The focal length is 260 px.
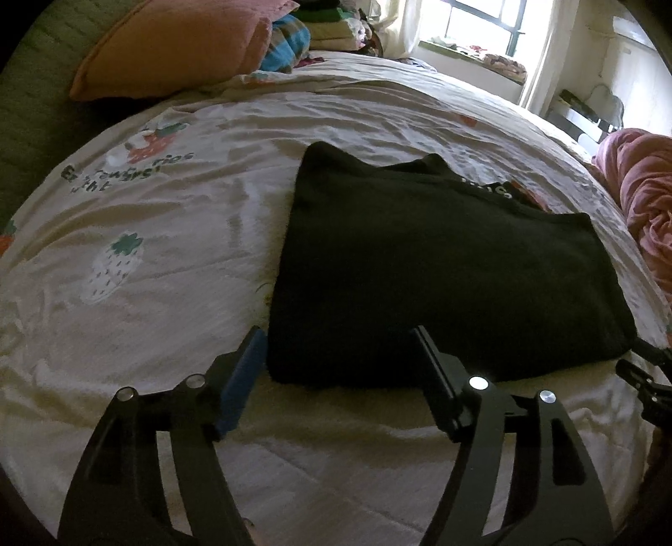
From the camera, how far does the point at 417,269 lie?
15.8cm

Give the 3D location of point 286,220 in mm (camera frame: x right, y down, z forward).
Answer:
(-40, -39, 210)

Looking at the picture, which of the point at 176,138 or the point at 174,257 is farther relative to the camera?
the point at 176,138

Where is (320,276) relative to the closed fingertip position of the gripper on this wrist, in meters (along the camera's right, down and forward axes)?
(-0.009, -0.030, 0.023)

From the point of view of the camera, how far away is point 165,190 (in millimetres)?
215

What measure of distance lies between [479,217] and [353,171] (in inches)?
5.21

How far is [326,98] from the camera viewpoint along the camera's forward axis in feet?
1.333

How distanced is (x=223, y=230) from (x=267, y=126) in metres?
0.208

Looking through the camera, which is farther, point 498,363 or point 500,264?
point 500,264

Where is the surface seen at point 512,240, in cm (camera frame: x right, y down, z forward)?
(17.6, -2.8, 21.3)

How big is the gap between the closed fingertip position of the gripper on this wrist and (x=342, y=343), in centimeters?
0.5

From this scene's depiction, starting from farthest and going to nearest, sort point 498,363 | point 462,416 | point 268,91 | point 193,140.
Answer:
point 268,91 → point 193,140 → point 498,363 → point 462,416

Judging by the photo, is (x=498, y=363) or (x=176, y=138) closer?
(x=498, y=363)

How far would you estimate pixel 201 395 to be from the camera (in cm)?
6.6

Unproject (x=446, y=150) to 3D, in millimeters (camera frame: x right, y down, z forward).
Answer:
(174, -184, 351)

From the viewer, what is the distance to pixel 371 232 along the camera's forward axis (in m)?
0.177

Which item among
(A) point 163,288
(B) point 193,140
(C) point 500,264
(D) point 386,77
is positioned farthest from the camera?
(D) point 386,77

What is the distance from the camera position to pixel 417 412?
0.120 metres

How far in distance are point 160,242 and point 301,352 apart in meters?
0.150

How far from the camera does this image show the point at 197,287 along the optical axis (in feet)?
0.519

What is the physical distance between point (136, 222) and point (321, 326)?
0.198 metres

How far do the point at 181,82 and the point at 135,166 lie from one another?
269 millimetres

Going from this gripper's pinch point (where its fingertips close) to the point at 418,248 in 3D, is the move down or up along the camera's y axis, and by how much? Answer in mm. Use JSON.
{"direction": "up", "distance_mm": 49}

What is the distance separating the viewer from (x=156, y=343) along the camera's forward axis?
0.126 meters

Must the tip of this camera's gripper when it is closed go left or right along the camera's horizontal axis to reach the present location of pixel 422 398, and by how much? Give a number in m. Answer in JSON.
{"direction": "right", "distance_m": 0.048}

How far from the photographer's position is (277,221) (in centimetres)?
20.8

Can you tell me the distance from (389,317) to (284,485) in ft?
0.344
